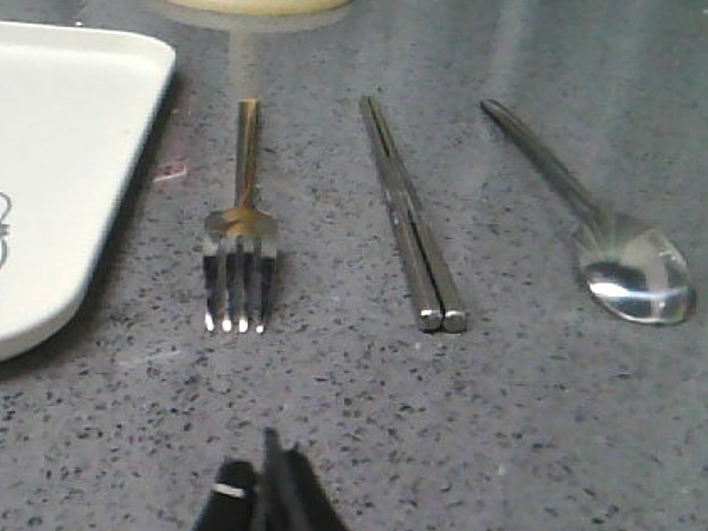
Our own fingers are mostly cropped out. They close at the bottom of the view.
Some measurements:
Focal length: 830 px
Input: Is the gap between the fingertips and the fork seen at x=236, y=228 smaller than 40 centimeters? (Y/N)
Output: Y
